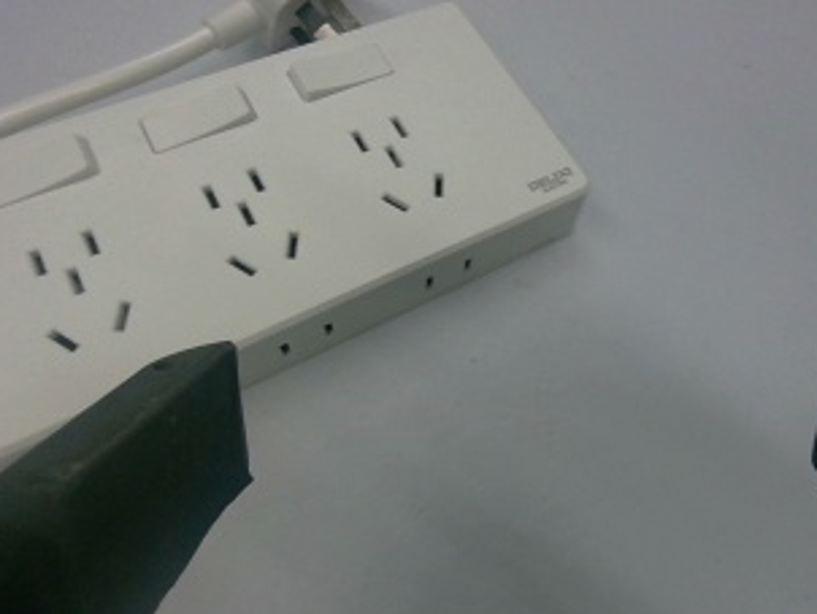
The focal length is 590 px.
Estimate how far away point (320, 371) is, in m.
0.167
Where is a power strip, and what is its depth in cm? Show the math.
Pixel: (261, 206)
Edge pixels: (126, 104), (257, 380)
Apparent size = sqrt((257 - 126)**2 + (380 - 104)**2) = 306 px
Real size ~ 8.8 cm
Distance = focal length * real size / apparent size = 590 * 8.8 / 306 = 17.0 cm
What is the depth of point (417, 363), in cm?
17.1
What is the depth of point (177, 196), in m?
0.156
